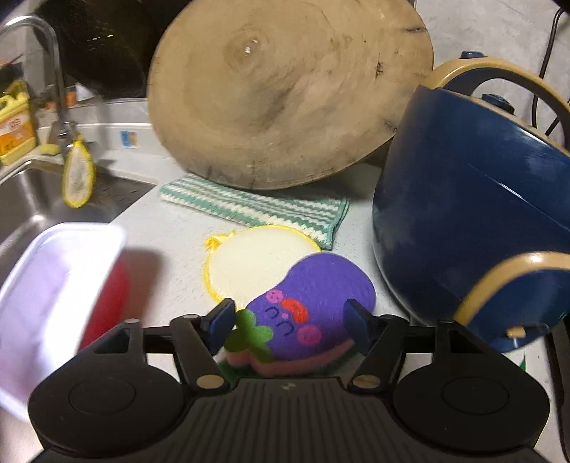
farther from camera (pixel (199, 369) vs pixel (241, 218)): pixel (241, 218)
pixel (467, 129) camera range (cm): 11
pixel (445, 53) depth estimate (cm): 22
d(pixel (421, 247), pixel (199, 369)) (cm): 15
